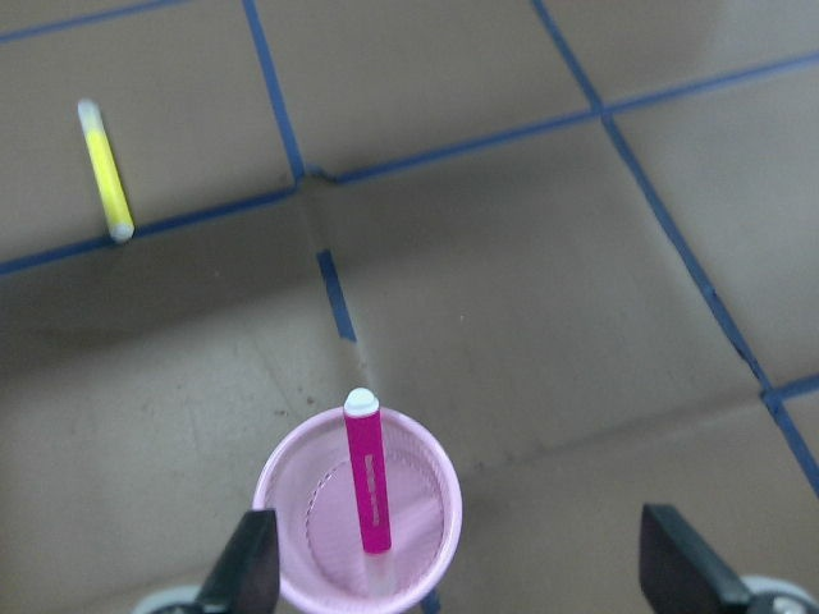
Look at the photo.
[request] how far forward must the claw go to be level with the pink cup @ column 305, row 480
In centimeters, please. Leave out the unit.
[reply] 14.9
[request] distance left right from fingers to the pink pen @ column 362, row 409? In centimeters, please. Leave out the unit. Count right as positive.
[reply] -3.4
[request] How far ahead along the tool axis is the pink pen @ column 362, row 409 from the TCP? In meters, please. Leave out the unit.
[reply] 0.094
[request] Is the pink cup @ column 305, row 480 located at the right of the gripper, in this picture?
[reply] no
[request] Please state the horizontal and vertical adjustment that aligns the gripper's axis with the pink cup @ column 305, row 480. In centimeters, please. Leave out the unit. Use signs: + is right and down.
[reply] [-6.9, 4.7]
